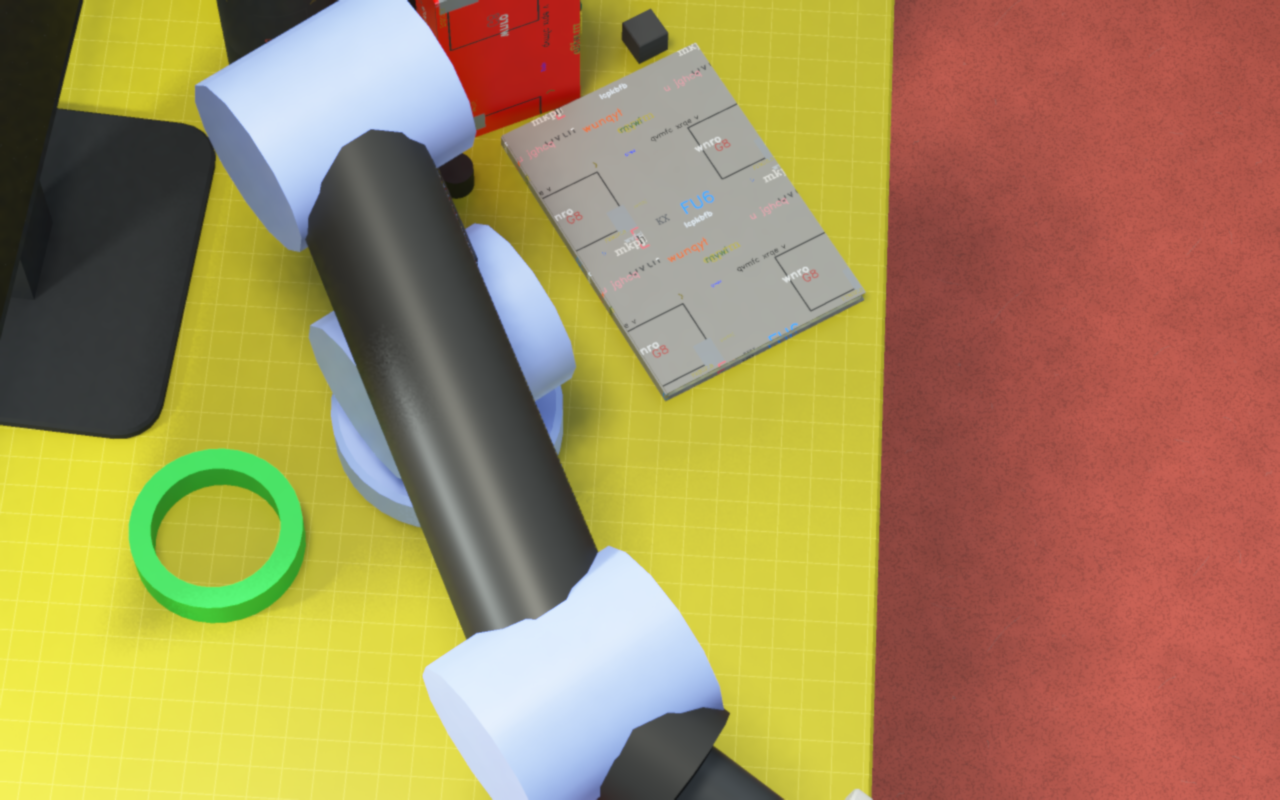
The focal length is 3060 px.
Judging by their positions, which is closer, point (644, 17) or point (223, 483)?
point (223, 483)

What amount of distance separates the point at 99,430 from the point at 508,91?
329 millimetres

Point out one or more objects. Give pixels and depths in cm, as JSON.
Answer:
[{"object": "book", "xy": [682, 221], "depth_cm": 190.3}]

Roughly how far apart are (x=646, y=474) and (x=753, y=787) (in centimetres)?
32.9

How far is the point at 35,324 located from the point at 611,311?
35.1cm

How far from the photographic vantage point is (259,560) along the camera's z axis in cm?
181.0

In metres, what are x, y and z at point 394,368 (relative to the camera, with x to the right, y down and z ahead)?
(-0.127, -0.016, 1.586)

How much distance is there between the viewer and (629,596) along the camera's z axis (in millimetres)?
1531

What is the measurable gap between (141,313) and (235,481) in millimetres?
128

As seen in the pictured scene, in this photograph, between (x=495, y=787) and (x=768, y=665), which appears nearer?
(x=495, y=787)

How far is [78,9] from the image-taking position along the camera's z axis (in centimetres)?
185.6

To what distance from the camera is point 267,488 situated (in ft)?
5.919

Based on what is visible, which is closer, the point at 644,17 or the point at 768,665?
the point at 768,665

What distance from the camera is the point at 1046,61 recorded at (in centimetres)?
292.8

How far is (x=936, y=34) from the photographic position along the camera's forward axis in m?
2.939

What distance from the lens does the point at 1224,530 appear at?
8.909 ft

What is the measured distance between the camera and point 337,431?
5.941 feet

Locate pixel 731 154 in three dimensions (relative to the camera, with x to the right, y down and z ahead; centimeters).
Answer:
(5.8, -15.4, 192.5)
